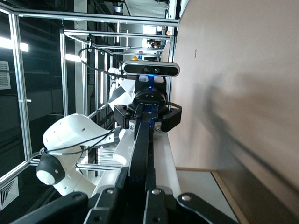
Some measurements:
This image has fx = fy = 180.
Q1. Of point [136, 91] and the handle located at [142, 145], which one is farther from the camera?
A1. Point [136, 91]

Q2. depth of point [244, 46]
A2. 30 cm

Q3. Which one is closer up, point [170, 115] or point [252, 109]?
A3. Point [252, 109]

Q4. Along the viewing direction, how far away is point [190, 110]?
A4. 70 cm

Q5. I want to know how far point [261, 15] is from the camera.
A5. 26 cm

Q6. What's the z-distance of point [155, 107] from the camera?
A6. 32 cm

